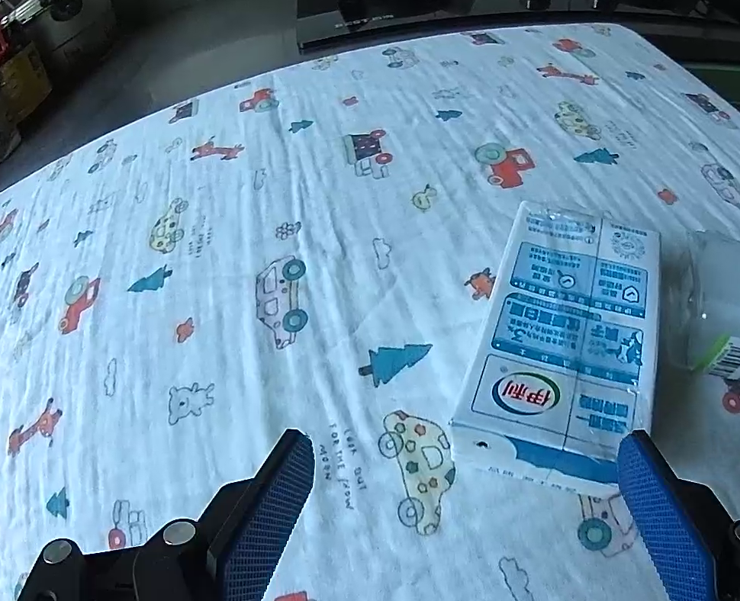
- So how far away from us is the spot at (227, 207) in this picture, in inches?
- 11.4 in from the camera.
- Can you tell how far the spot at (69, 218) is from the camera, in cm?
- Maybe 33.1 cm.
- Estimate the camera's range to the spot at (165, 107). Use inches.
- It's about 17.3 in away.
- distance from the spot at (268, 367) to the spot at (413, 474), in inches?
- The distance is about 3.3 in.
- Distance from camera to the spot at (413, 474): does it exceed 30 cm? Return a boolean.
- False
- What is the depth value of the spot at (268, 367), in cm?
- I'd estimate 21.3 cm.
